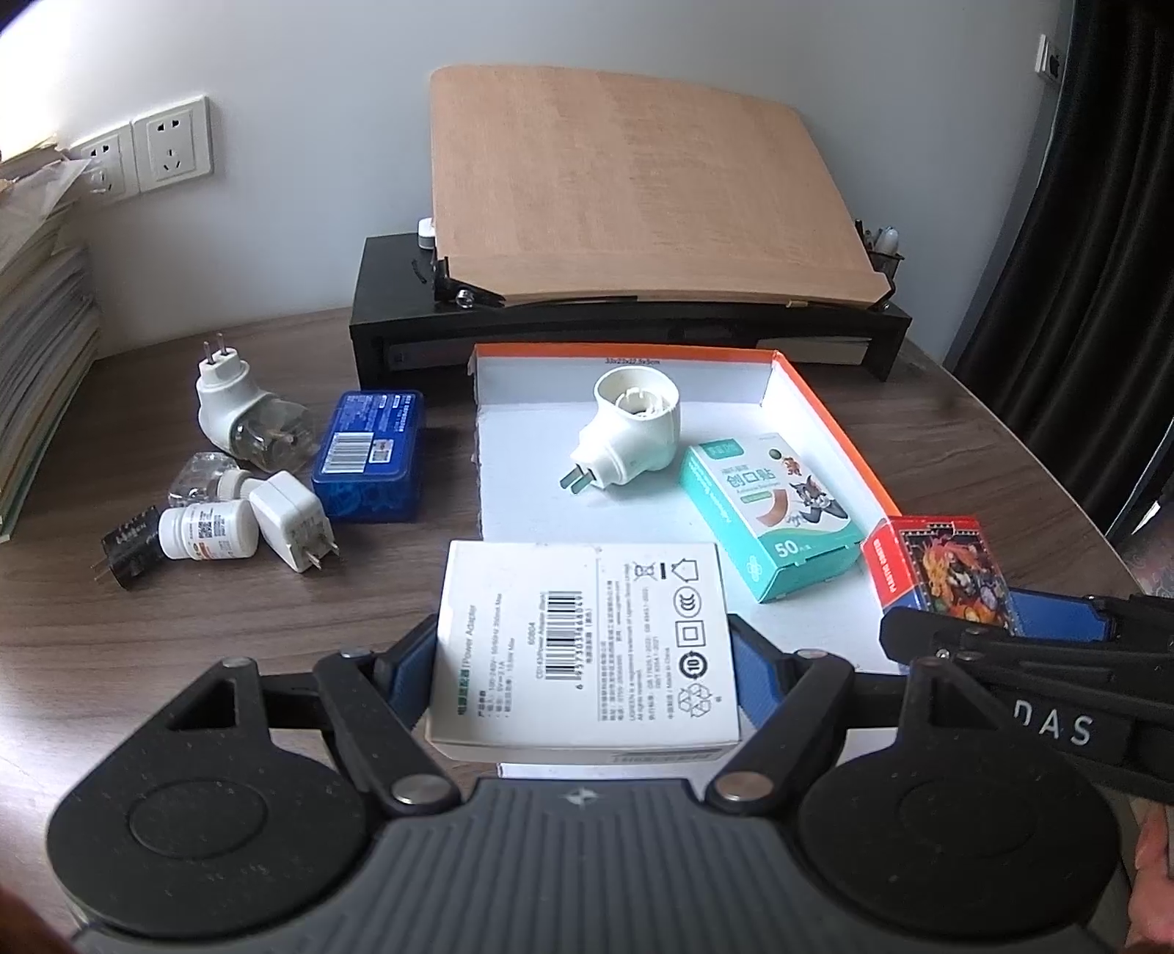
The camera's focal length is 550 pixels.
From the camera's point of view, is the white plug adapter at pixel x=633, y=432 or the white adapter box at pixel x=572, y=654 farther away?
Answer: It's the white plug adapter.
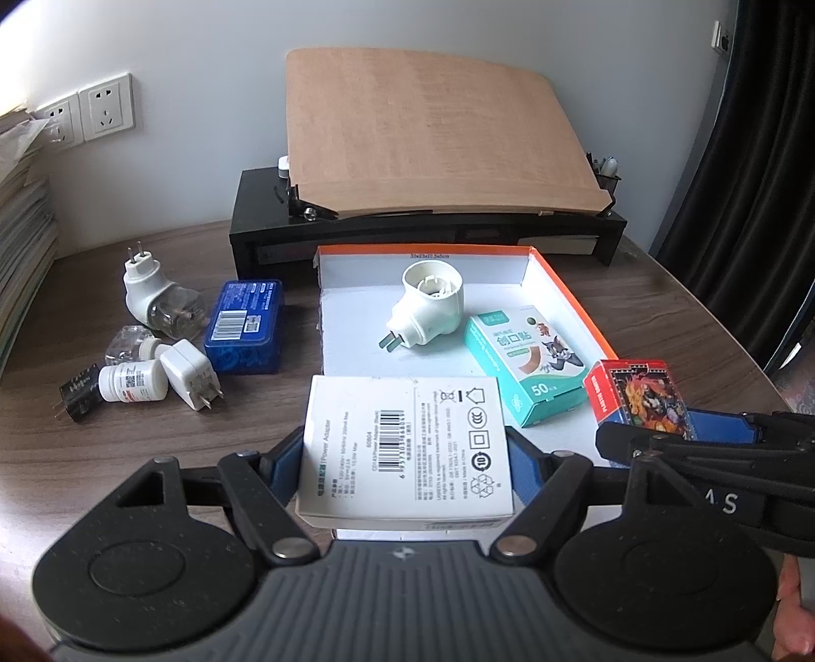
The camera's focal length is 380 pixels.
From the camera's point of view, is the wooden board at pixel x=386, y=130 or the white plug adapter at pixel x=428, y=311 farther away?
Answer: It's the wooden board.
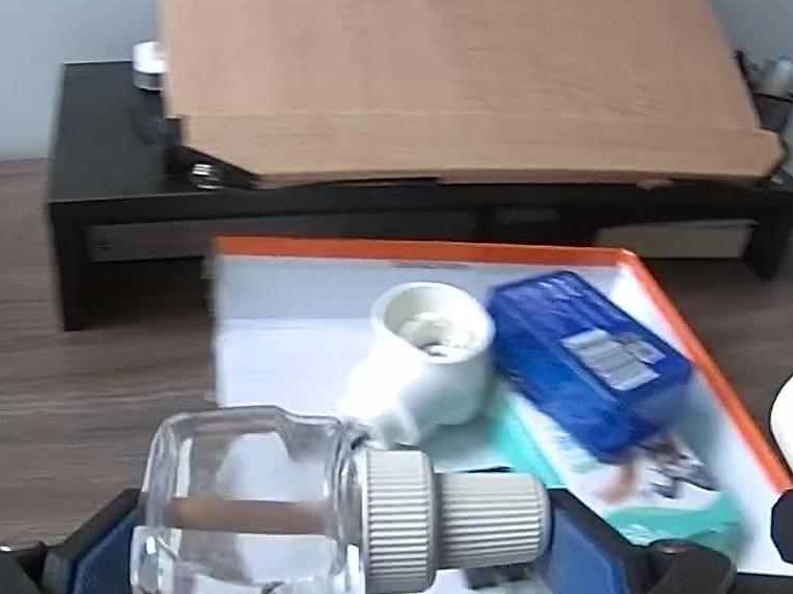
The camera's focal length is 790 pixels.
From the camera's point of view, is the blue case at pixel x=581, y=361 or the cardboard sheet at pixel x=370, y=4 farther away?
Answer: It's the cardboard sheet.
